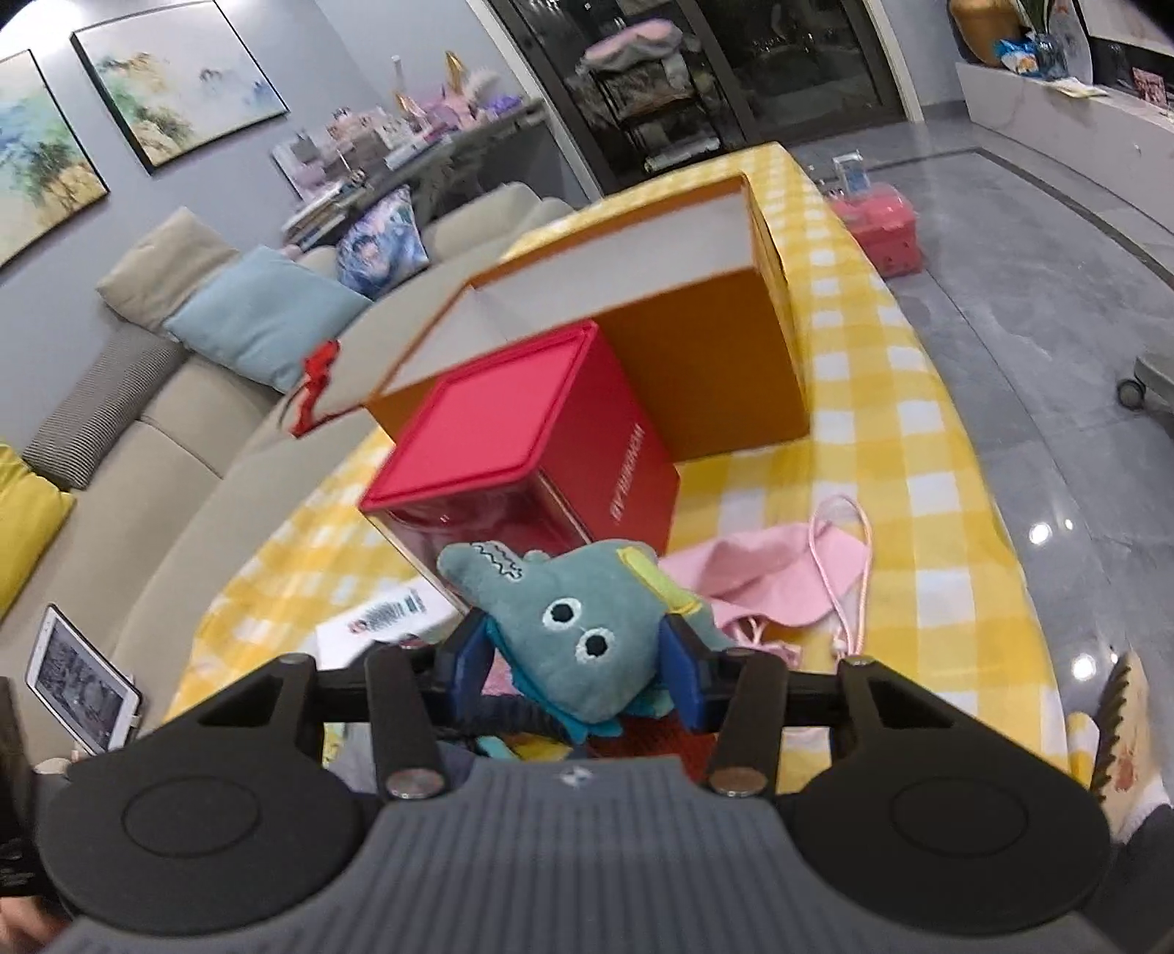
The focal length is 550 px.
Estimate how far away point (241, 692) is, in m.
0.08
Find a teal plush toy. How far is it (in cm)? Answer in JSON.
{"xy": [577, 617], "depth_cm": 13.6}
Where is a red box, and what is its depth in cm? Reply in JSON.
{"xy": [532, 445], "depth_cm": 21.8}
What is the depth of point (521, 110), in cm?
185.4
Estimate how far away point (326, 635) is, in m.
0.32
